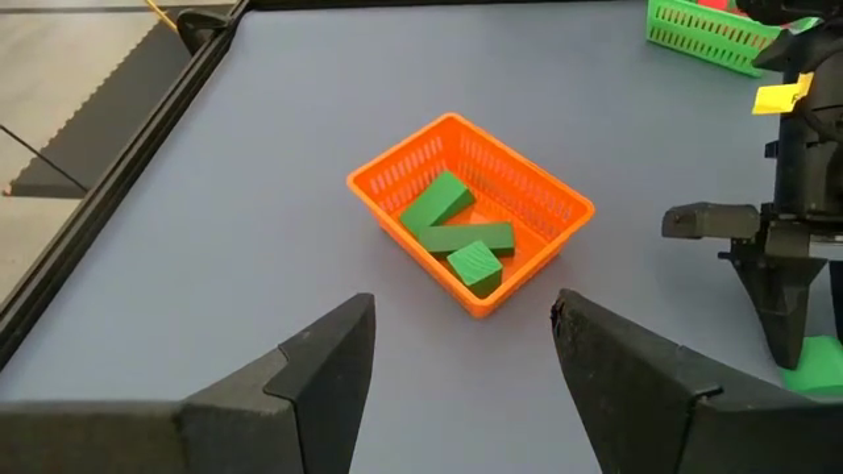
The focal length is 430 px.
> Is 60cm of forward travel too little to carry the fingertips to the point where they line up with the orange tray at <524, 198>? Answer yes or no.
No.
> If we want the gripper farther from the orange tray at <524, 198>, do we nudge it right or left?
Left.
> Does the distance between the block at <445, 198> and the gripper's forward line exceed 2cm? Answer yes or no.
Yes.
